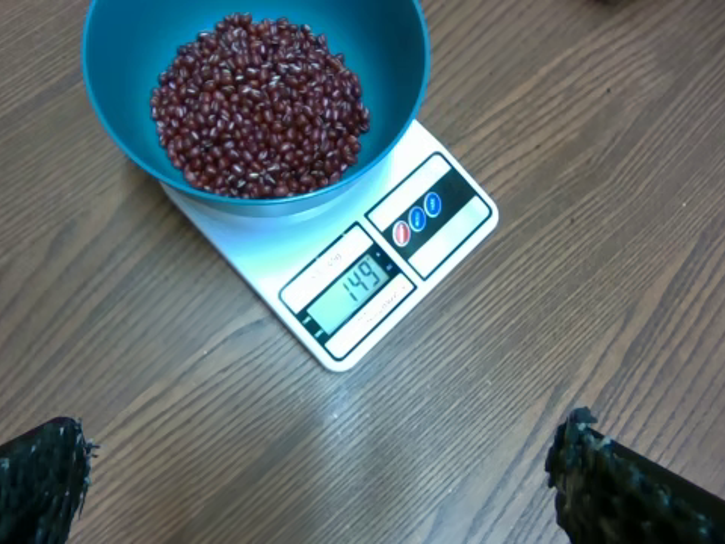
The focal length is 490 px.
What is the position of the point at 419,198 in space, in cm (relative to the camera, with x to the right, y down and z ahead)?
(3.5, -4.6, 31.4)

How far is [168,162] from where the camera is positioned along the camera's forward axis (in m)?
0.268

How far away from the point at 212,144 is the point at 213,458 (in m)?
0.180

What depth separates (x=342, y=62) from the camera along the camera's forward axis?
302 millimetres

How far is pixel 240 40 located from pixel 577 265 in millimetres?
259

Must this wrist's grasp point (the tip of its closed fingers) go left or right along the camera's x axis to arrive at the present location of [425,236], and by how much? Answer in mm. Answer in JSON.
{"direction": "right", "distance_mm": 46}

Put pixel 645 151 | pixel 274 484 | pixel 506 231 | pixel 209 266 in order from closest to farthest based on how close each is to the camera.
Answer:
pixel 274 484, pixel 209 266, pixel 506 231, pixel 645 151

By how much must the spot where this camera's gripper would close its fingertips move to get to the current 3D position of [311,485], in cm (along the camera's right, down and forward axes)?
(-2.2, 9.0, 18.7)

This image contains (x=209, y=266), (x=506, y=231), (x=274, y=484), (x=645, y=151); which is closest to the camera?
(x=274, y=484)

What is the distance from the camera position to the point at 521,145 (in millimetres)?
357

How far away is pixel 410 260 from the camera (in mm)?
306

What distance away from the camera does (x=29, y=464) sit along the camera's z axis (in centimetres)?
7.5

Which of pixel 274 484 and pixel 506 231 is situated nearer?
pixel 274 484

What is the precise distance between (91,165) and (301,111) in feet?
0.488

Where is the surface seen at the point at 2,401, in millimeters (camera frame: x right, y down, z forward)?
(-209, 75, 268)

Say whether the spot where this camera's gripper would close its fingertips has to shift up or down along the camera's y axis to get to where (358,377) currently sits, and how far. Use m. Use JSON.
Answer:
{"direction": "down", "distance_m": 0.030}

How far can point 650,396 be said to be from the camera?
324 millimetres

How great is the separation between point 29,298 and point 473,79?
33.5 centimetres

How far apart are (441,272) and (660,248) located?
16.3cm

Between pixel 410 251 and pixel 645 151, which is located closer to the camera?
pixel 410 251

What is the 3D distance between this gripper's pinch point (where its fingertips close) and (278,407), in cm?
20.4

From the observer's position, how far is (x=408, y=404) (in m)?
0.301

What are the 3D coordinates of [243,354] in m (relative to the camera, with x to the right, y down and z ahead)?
(-0.072, 0.050, 0.294)

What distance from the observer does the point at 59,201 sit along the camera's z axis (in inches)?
11.85

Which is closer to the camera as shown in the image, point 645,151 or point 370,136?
point 370,136

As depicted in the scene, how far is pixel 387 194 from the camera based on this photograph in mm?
310

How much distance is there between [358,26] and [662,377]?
0.292 m
